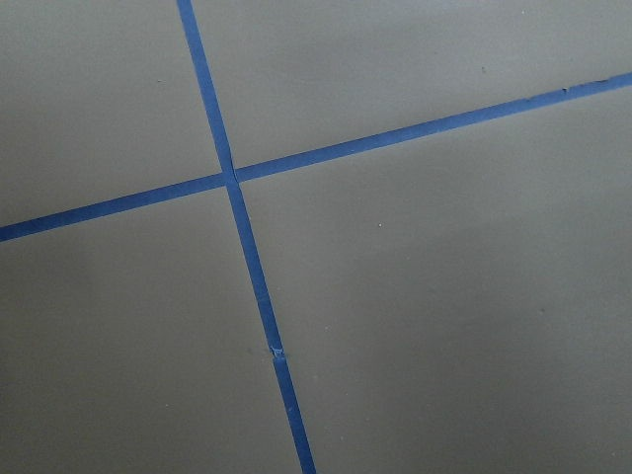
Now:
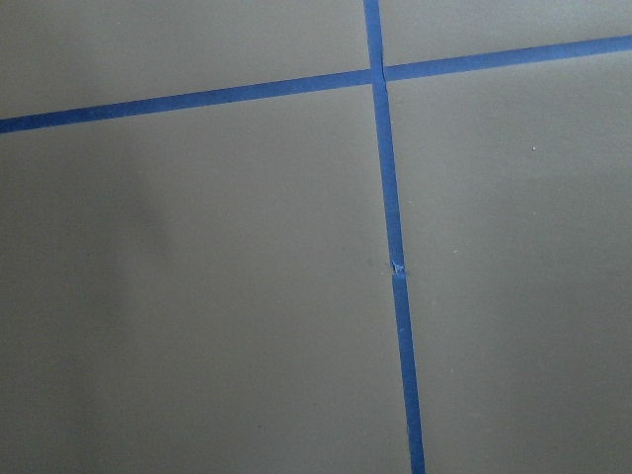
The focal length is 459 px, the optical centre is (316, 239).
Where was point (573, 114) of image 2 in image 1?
[408, 191]
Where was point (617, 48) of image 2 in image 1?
[435, 130]
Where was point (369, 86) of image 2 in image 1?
[224, 188]
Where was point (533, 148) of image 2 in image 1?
[379, 225]
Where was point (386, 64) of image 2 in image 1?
[236, 167]
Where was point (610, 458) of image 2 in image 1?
out of view
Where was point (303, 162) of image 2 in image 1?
[171, 266]
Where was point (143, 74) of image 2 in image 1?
out of view
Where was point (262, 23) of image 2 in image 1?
[110, 141]
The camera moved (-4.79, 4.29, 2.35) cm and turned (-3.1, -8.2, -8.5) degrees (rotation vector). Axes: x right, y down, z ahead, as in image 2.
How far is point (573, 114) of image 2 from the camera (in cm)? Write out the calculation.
In image 1: (408, 191)
Lens distortion: small
With the camera's turn undone = (408, 191) rotated by (3.1, 8.2, 8.5) degrees = (488, 183)
Parallax in x = 488 - 573 = -85 px
Pixels from centre = 488 - 316 = 172 px
Depth = (focal length * move right - pixels from centre * move ahead) / parallax = (459 * (-4.79) - 172 * 2.35) / (-85) = (-2198.61 - 404.2) / (-85) = -2602.81 / (-85) = 30.6 cm
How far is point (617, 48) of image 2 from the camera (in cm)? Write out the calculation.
In image 1: (435, 130)
Lens distortion: small
With the camera's turn undone = (435, 130) rotated by (3.1, 8.2, 8.5) degrees = (528, 122)
Parallax in x = 528 - 617 = -89 px
Pixels from centre = 528 - 316 = 212 px
Depth = (focal length * move right - pixels from centre * move ahead) / parallax = (459 * (-4.79) - 212 * 2.35) / (-89) = (-2198.61 - 498.2) / (-89) = -2696.81 / (-89) = 30.3 cm
